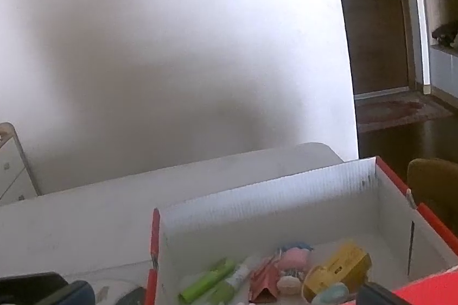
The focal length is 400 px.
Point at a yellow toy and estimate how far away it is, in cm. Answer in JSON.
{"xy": [348, 267], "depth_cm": 38.3}
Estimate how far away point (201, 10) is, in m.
1.237
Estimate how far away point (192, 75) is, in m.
1.340
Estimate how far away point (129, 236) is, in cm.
61.6
